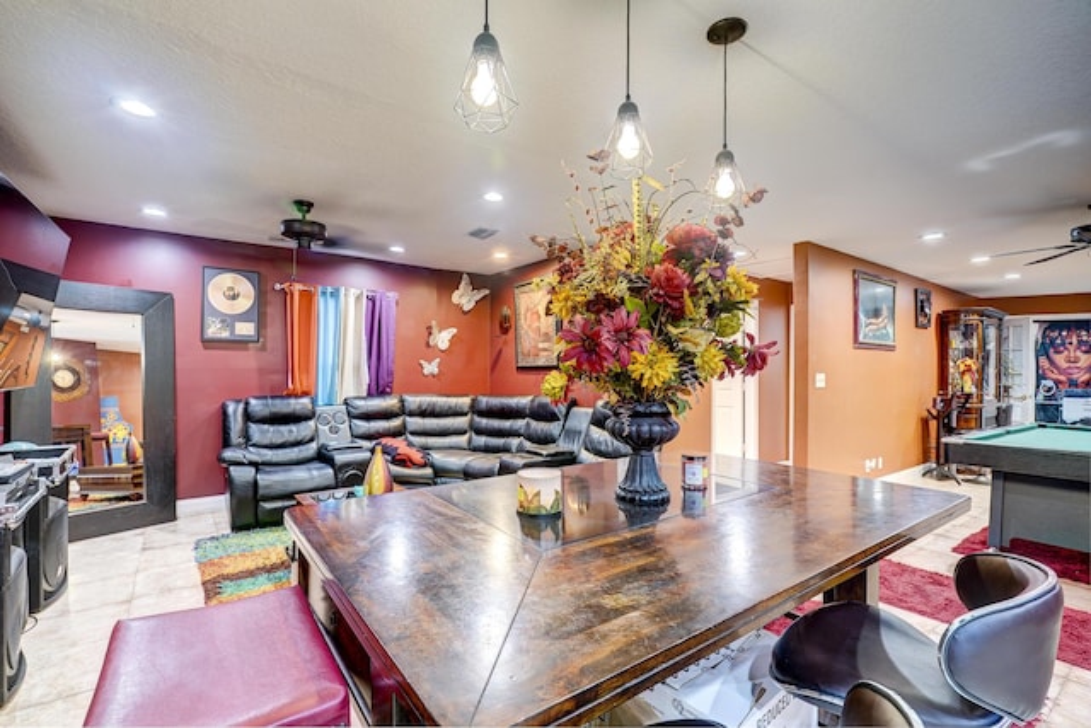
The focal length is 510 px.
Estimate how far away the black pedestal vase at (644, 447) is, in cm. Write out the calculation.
Edges: (643, 402), (643, 508)
True span ≈ 29.7 cm
Span in the image = 508 - 402 = 106 px
Depth = focal length * true span / span in the image = 510 * 29.7 / 106 = 142.9 cm
